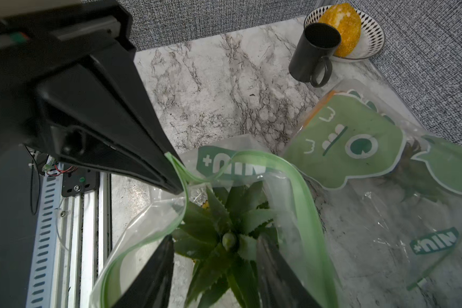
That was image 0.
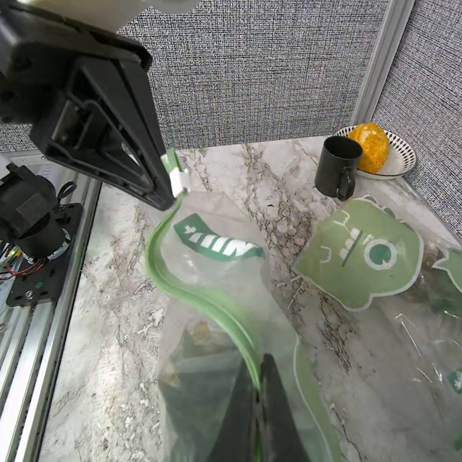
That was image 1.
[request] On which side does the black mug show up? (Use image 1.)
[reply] right
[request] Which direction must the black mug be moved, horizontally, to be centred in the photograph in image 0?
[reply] left
